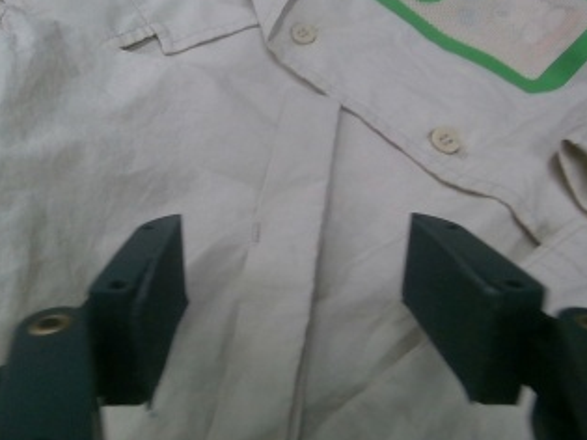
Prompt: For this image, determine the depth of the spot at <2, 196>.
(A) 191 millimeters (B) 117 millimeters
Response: B

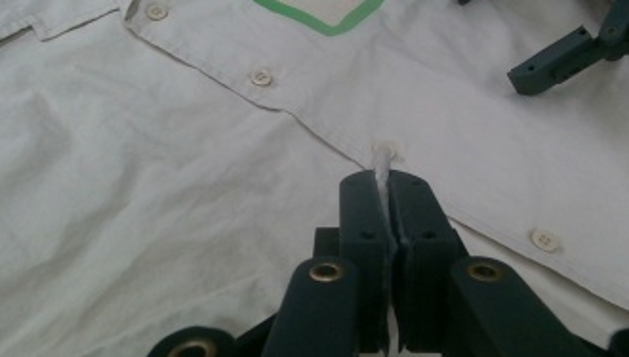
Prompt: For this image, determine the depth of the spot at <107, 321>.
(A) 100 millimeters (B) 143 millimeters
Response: B

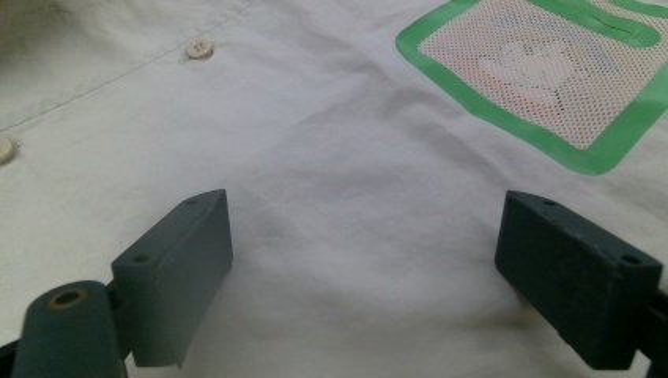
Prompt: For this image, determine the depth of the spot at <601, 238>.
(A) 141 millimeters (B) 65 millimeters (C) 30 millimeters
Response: B

